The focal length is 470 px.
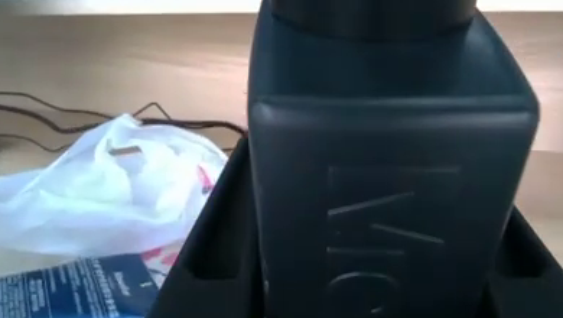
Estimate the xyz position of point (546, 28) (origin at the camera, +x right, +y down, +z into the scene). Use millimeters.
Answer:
(251, -124, 428)

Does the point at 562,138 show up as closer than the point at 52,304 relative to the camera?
No

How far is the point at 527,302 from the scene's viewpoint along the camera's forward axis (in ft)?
0.24

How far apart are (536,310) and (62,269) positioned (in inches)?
12.69

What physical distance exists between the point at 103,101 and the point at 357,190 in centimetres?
70.0

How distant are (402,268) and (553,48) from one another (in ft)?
1.50

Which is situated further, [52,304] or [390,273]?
[52,304]

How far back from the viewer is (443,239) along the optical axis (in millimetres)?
64

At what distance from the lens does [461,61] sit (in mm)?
59

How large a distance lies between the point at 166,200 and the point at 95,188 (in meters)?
0.06

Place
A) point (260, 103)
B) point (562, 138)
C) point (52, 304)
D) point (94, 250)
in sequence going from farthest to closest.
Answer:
point (562, 138), point (94, 250), point (52, 304), point (260, 103)

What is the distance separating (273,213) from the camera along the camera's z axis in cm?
6.4

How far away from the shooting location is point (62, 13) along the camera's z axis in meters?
0.53

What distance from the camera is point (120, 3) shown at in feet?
1.63

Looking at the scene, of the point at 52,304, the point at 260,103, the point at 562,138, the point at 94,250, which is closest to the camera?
the point at 260,103

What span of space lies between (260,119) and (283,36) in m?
0.02

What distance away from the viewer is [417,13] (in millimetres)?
60

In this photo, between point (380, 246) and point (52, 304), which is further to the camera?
point (52, 304)

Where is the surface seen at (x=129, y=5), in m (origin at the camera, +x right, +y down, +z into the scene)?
(-0.154, -0.157, 0.495)

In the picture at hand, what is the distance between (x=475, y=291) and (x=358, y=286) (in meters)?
0.02

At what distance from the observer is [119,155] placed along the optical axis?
15.98 inches

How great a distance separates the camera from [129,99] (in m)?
0.68

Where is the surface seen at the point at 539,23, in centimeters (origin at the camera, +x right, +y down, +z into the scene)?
(24.5, -12.8, 43.0)
